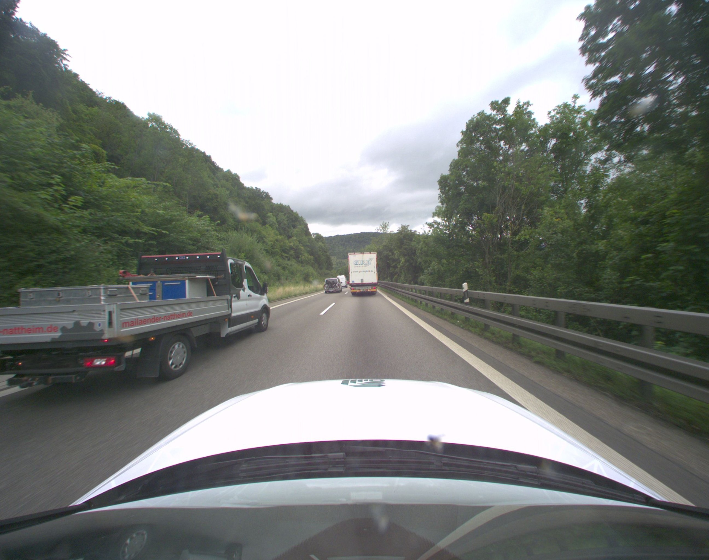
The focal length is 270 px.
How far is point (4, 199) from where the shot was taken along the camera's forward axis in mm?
5219

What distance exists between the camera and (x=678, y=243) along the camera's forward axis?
633cm

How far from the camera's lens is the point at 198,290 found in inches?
199

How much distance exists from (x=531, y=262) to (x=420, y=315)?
10257 millimetres

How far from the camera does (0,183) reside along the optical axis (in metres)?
5.04

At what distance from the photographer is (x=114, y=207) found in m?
10.7

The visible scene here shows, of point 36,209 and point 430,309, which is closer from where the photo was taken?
point 36,209

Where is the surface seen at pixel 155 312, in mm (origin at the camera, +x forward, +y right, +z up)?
(3891, -2986, -497)

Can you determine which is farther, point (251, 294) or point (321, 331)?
point (321, 331)

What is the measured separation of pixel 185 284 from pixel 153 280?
1.88 feet

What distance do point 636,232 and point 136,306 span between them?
13037 millimetres

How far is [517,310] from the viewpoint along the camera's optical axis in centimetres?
579

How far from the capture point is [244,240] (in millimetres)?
32907

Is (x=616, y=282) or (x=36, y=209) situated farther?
(x=616, y=282)

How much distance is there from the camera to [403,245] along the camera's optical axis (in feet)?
151

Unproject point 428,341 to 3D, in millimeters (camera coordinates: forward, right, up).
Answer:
(6420, 1668, -1509)

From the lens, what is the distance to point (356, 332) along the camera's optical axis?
7561 mm

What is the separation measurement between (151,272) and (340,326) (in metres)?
5.36

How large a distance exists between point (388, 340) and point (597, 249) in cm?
946

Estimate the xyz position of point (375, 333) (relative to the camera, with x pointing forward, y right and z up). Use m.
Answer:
(7.35, 0.44, -1.50)

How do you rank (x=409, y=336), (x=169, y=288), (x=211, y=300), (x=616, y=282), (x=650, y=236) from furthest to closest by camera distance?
(x=616, y=282), (x=650, y=236), (x=409, y=336), (x=211, y=300), (x=169, y=288)

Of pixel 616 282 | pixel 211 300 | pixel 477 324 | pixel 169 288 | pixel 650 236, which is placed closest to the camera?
pixel 169 288

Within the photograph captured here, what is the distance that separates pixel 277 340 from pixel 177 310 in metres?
2.72
